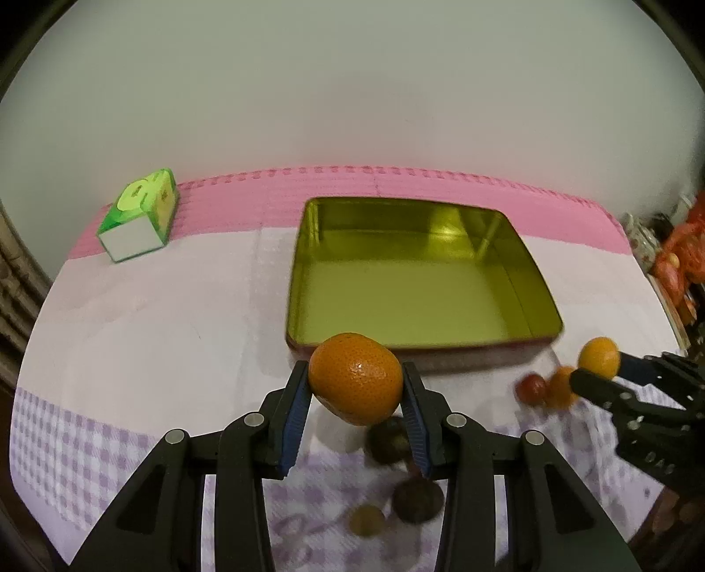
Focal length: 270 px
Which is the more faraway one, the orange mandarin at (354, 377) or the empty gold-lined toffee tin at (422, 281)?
The empty gold-lined toffee tin is deeper.
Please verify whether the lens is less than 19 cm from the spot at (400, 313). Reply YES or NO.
NO
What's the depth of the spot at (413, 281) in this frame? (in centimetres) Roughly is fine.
Around 27 cm.
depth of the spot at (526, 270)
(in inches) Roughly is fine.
9 in or so.
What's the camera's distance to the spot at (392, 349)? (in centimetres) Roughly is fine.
I'd say 17 cm.
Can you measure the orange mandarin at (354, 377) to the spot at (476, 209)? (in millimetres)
Just about 257 mm.
